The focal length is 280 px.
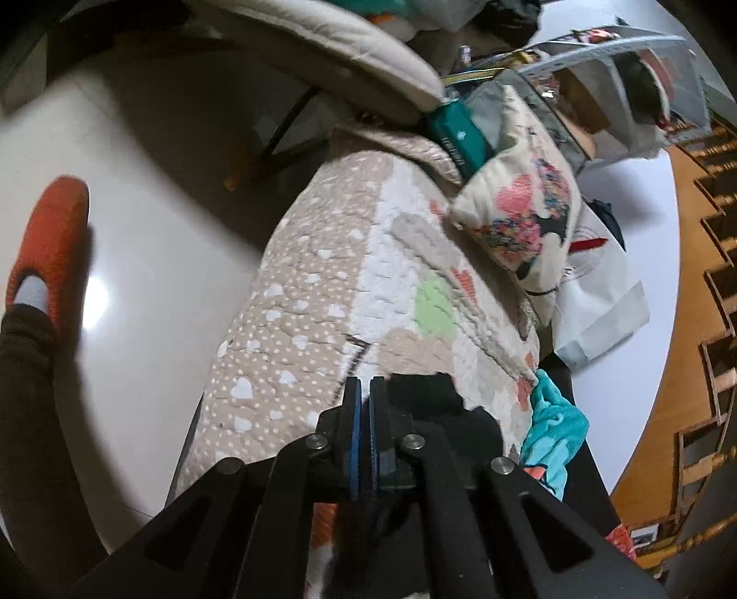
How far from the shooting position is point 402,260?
0.31 meters

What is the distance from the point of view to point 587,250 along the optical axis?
0.57m

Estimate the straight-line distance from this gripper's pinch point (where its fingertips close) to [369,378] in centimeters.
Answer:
10.2

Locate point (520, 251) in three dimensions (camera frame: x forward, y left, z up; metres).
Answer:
(0.410, -0.251, 0.095)

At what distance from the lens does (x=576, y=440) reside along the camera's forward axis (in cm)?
45.5

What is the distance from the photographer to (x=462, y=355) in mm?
360

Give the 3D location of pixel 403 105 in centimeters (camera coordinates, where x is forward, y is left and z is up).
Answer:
(34.6, -5.4, 30.9)

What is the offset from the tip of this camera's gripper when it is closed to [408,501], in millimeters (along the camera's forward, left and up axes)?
(-67, -11, -17)

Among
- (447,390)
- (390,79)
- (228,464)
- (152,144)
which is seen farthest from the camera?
(152,144)

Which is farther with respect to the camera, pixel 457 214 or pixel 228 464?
pixel 457 214

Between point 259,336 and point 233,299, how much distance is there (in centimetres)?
34.0

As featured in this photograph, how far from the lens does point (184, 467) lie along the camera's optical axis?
14.9 centimetres

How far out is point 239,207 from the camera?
548mm

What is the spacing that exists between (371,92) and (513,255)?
1.096ft

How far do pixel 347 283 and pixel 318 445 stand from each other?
19.0 centimetres

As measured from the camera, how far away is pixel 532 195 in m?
0.37

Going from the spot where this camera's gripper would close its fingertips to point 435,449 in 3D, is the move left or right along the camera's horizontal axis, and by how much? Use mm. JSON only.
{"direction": "right", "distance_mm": 20}

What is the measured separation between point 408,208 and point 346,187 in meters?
0.08

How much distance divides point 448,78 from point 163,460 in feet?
3.21

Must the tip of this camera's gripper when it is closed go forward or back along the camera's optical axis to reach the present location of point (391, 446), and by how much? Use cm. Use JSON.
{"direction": "back", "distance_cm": 5.3}

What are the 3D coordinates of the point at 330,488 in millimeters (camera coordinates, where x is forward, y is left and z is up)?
(64, 10, -47)

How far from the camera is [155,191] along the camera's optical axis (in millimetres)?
407

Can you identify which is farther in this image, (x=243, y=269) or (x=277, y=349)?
(x=243, y=269)

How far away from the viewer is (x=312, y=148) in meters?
0.69

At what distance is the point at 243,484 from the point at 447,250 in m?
0.39

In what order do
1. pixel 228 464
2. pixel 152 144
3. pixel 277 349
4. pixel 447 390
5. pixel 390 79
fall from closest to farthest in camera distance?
pixel 228 464 → pixel 277 349 → pixel 447 390 → pixel 390 79 → pixel 152 144

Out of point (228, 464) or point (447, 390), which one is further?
point (447, 390)
